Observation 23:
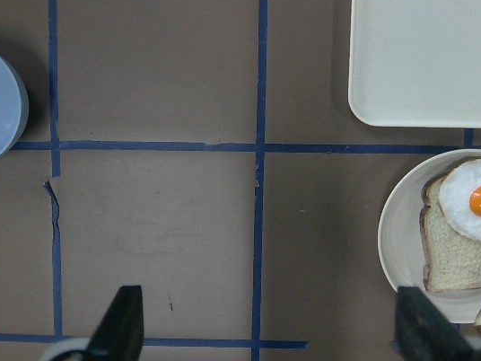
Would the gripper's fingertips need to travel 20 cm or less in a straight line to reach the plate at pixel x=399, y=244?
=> No
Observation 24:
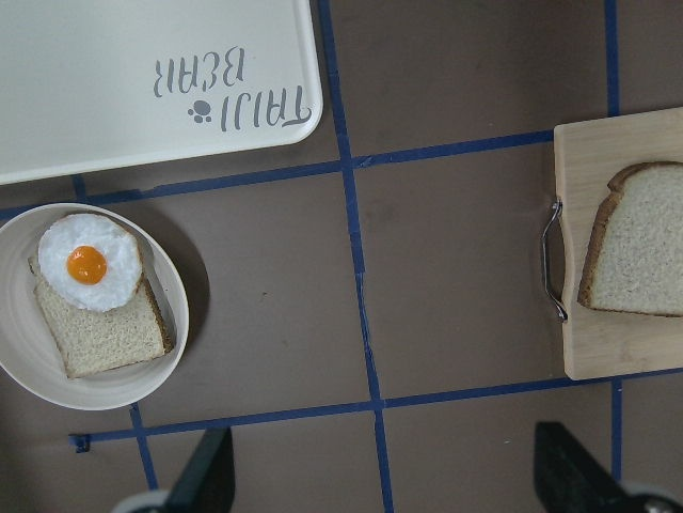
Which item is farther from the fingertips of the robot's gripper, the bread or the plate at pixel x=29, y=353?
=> The plate
